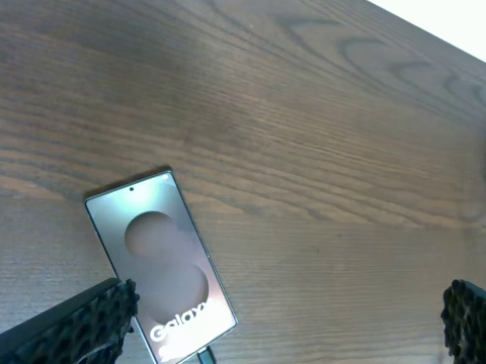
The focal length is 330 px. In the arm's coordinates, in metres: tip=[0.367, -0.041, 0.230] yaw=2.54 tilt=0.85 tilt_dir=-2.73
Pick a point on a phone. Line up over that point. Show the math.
Phone: pixel (140, 215)
Going straight down, the gripper lands at: (152, 273)
Offset right in the picture ≈ -0.016 m
Offset up in the picture ≈ 0.050 m
Picture right, in the arm's axes = (cos(yaw), sin(yaw)) = (cos(2.54), sin(2.54)) = (-0.824, 0.566)
Picture up, in the arm's axes = (-sin(yaw), cos(yaw)) = (-0.566, -0.824)
Move = offset right * picture right + offset up * picture up = -0.016 * (-0.824, 0.566) + 0.050 * (-0.566, -0.824) = (-0.015, -0.050) m
Target = tip + move = (0.367, -0.041) + (-0.015, -0.050) = (0.352, -0.091) m
Distance to move = sqrt((-0.015)^2 + (-0.050)^2) = 0.052 m
Lined up to begin with (within 0.02 m)? 0.052 >= 0.02, so no
